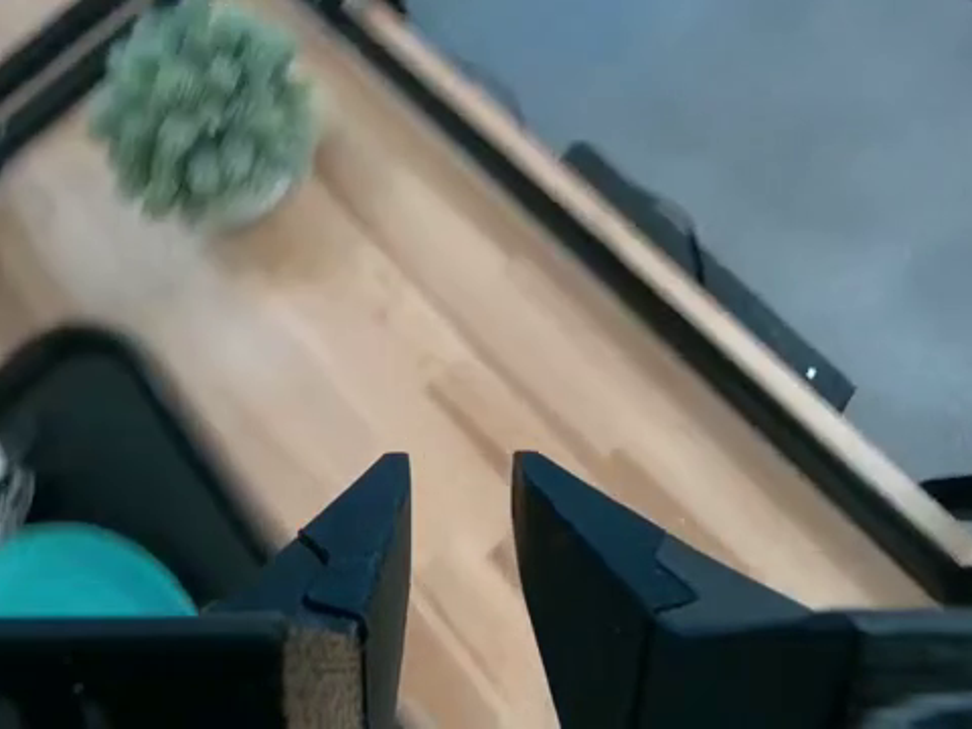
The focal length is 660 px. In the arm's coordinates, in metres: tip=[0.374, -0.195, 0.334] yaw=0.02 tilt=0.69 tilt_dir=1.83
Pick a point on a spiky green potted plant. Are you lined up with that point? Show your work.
Spiky green potted plant: at (201, 108)
Spot straight below the gripper: (522, 553)
Error right in the image ≈ -0.179 m
Error up in the image ≈ 0.259 m
Image right, in the arm's axes = (cos(yaw), sin(yaw)) = (cos(0.02), sin(0.02)) = (1.000, 0.020)
Image up, in the arm's axes = (-sin(yaw), cos(yaw)) = (-0.020, 1.000)
Move = error right × image right + error up × image up = -0.179 × (1.000, 0.020) + 0.259 × (-0.020, 1.000) = (-0.184, 0.255) m
Goal = tip + move = (0.374, -0.195) + (-0.184, 0.255) = (0.190, 0.060) m
Length of the move = √((-0.184)² + 0.255²) = 0.314 m
Lined up (within 0.02 m)? 0.314 ≥ 0.02, so no
